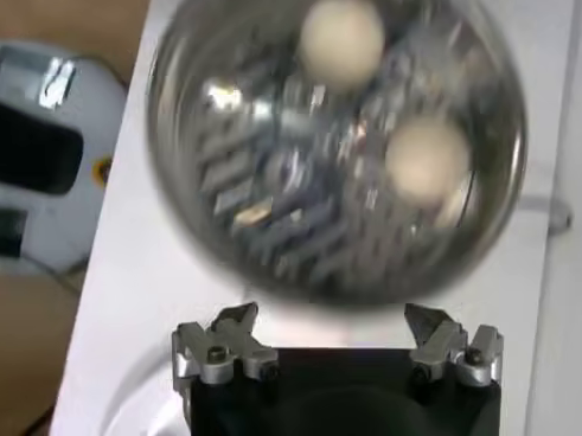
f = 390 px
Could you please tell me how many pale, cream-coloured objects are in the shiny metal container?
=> There are two pale, cream-coloured objects in the metal container.
I want the one farther from the camera, point x=434, y=390 or point x=436, y=127.
=> Point x=436, y=127.
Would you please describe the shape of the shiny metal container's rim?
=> The rim of the metal container is round.
I want to know how far the spot located at x=226, y=202 is from point x=434, y=390. In cm, please.
=> 24.5 cm.
which one closer to camera, the spot located at x=226, y=202 or point x=101, y=415?
=> The spot located at x=226, y=202.
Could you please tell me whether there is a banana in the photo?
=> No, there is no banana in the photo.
